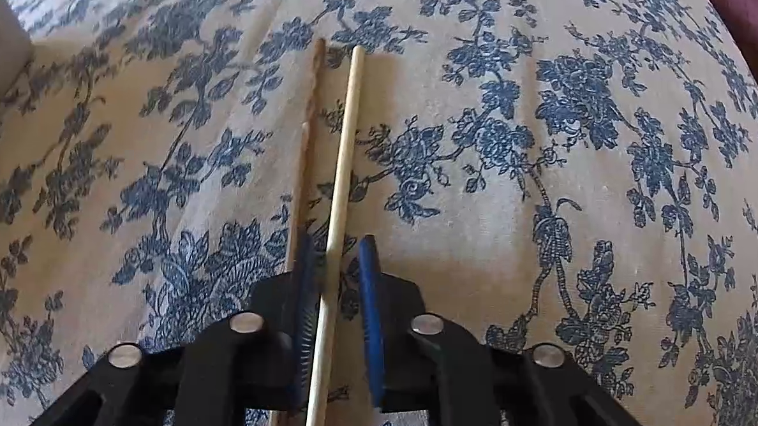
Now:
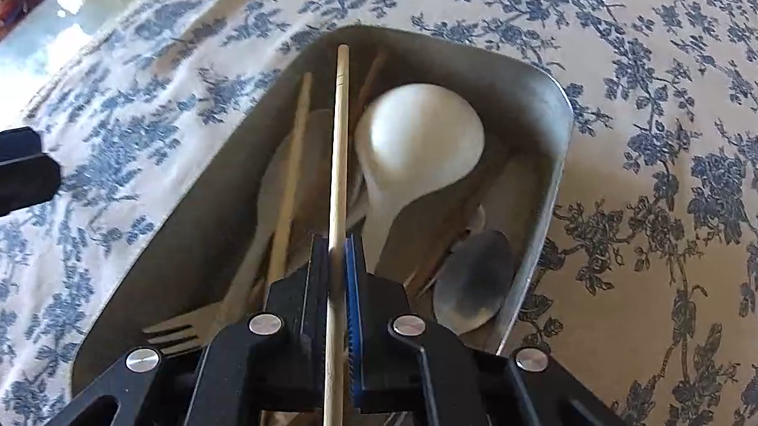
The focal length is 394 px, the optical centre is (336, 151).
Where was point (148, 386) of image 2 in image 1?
on the gripper
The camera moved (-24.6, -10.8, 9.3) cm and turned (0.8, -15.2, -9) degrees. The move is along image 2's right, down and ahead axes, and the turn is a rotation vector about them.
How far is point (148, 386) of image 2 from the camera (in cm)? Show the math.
Match in image 1: it moves with the camera, so can't triangulate
Depth: about 5.8 cm
